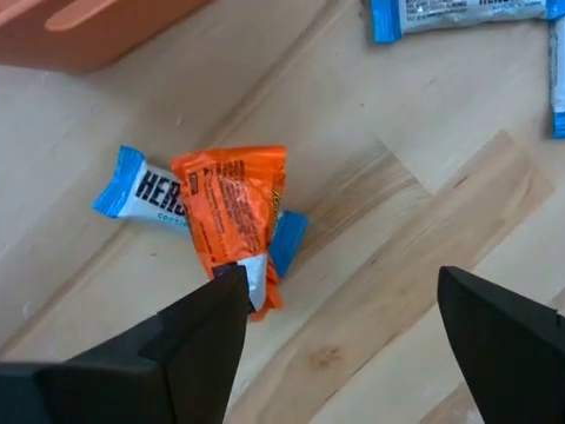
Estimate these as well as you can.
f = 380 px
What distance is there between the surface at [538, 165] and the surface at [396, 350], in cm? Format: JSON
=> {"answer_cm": 12.1}
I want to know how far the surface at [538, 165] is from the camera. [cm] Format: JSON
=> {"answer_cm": 18.4}
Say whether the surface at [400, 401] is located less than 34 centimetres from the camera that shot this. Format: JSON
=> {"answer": true}
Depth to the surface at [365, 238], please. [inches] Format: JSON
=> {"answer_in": 7.5}
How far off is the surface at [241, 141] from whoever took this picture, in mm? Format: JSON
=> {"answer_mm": 188}
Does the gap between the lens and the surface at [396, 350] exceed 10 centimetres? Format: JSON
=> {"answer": true}
